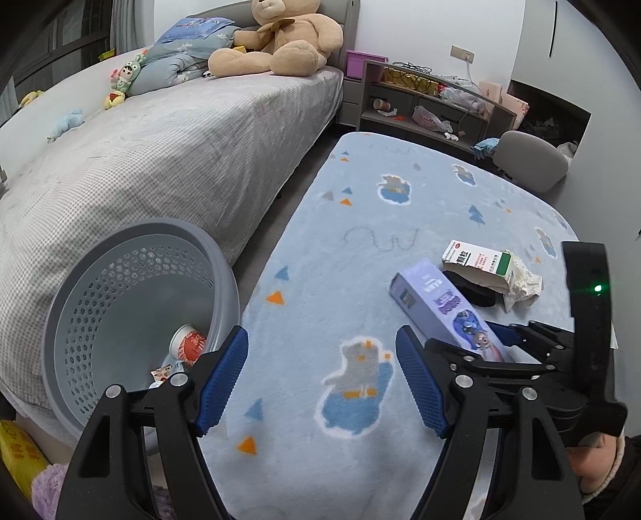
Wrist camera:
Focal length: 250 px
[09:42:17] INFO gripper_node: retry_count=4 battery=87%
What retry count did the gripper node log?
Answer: The gripper node logged a retry count of 4.
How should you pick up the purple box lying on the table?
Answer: Grip it gently across its narrower sides so the cardboard doesn't get crushed.
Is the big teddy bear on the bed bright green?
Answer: No, it's tan.
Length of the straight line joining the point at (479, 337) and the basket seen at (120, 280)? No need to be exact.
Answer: 44 cm
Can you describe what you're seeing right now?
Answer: I see a bedroom with a large teddy bear and other plush toys on a bed, a plastic basket holding some rubbish, and a table with a light blue cloth and small boxes on it, with black grippers in front.
